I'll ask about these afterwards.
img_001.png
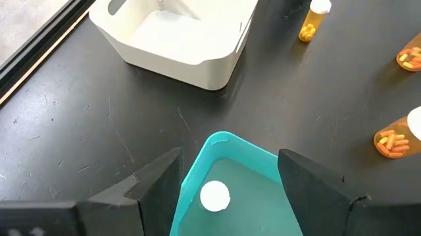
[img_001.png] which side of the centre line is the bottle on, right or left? Right
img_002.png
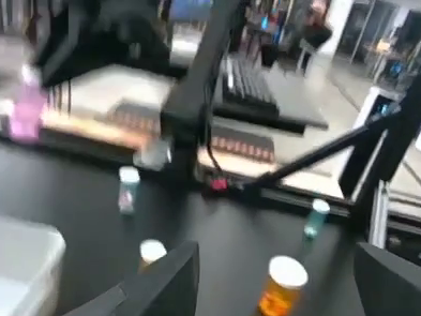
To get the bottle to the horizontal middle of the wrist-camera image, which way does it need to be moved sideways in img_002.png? Right
